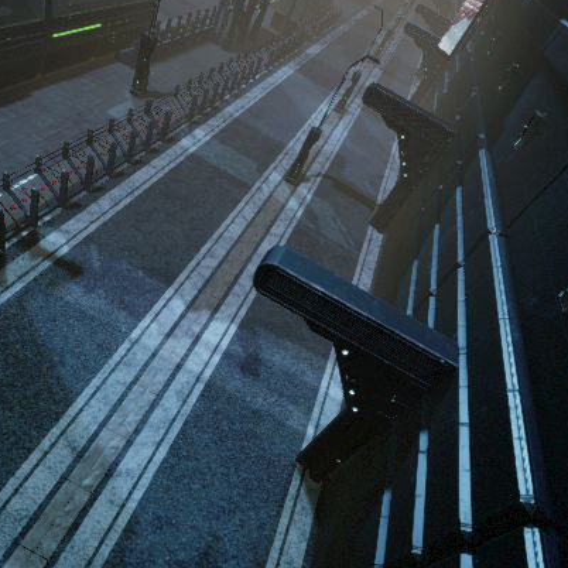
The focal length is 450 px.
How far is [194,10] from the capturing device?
3402cm

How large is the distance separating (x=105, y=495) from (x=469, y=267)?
27.5ft

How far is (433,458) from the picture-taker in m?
6.66

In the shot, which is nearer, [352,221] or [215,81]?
[352,221]

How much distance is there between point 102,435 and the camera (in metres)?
9.08

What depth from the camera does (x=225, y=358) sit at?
11806 millimetres

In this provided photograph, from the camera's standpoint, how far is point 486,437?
229 inches

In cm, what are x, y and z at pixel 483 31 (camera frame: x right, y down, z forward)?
(1048, -1329, 2494)

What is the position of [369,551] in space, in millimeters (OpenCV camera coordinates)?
(1290, 4101, 6862)

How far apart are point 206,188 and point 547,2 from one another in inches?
494

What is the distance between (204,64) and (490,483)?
25162 mm

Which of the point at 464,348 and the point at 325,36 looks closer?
the point at 464,348

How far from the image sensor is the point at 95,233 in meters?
12.9

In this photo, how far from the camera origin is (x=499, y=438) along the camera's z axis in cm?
557

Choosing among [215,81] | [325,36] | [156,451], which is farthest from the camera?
[325,36]

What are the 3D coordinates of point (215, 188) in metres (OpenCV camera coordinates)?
(-2.63, -3.58, 17.06)

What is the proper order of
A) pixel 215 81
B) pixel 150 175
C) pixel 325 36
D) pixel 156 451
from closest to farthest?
pixel 156 451 → pixel 150 175 → pixel 215 81 → pixel 325 36

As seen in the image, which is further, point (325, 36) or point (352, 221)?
point (325, 36)

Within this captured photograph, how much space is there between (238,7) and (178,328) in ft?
72.3

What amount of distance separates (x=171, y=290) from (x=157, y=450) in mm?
4700

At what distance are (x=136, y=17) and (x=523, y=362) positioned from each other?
895 inches

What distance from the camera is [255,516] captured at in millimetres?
9303

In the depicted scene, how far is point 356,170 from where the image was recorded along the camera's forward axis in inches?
924
